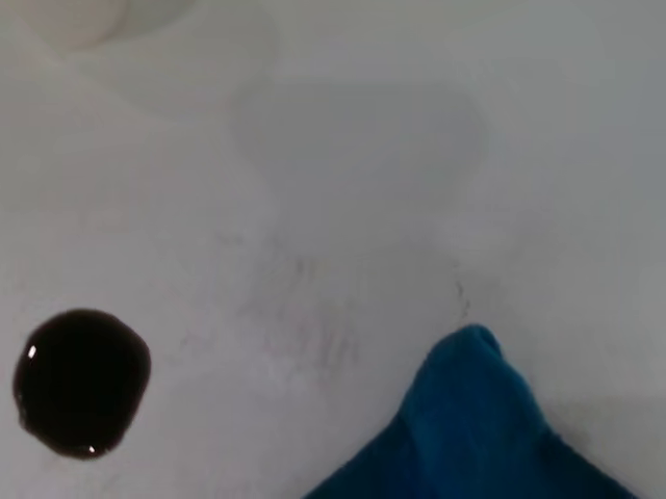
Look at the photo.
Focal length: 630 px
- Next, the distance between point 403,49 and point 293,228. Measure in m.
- About 0.111 meters.
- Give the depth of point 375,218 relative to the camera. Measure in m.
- Roughly 0.276 meters.
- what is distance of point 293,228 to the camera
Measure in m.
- Depth: 0.275 meters.
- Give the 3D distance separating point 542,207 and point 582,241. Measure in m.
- The distance is about 0.022 meters.
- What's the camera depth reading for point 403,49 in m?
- I'd say 0.314 meters.
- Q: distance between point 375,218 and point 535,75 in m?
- I'd say 0.111 meters.
